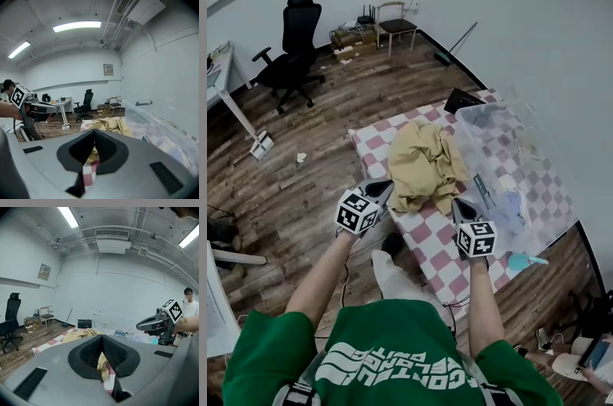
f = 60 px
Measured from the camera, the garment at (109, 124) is 38 cm away.
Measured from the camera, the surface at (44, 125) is 156 cm away.
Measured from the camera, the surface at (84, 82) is 255 cm away.
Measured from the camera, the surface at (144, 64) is 139 cm away.
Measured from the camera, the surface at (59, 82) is 229 cm away.
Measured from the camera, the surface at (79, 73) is 236 cm away.
